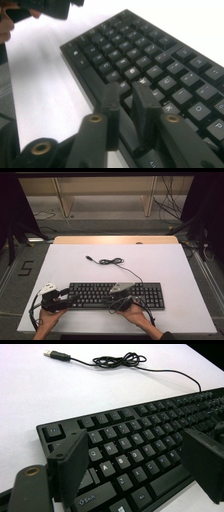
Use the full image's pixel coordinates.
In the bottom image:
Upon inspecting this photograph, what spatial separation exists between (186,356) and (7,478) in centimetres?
58.2

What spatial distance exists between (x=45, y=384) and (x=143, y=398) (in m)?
0.165

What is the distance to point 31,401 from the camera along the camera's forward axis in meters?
0.210

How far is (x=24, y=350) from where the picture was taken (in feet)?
0.922

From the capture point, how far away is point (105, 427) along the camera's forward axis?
0.620ft

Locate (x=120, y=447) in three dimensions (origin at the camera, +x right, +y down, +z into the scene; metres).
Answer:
(0.009, 0.023, 0.172)

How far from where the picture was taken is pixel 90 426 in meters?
0.177

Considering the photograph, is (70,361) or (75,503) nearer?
(75,503)

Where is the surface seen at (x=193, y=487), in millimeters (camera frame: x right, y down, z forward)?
(103, 75, 183)

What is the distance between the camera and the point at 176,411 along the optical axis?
0.789 ft

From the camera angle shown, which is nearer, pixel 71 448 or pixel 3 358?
pixel 71 448

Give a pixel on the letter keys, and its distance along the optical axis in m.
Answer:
[143, 438], 0.191 m

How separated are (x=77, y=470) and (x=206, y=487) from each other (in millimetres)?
68

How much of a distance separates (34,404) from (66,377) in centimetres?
8.1

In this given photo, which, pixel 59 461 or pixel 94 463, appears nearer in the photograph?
pixel 59 461

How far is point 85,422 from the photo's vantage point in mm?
179

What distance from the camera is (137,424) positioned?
0.197m

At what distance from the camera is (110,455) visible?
0.160 m
